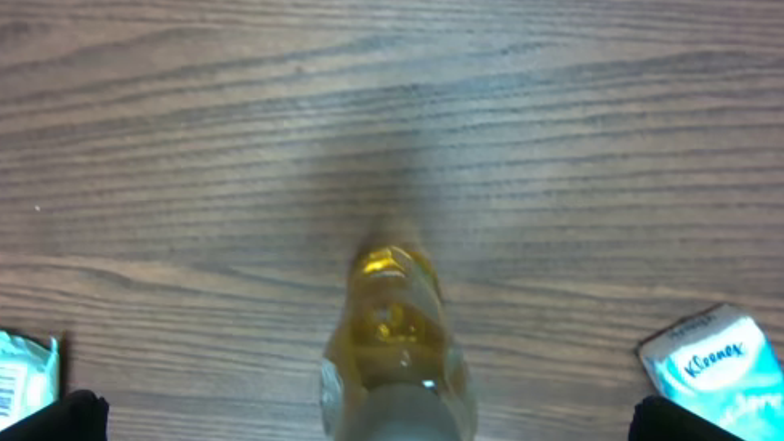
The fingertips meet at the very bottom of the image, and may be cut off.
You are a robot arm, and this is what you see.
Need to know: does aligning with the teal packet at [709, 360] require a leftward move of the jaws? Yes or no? no
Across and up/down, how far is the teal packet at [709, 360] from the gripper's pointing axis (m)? right: 0.155 m and down: 0.086 m
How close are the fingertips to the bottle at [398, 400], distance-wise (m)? 0.026 m
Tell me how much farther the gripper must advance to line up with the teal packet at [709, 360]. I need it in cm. 12.6 cm
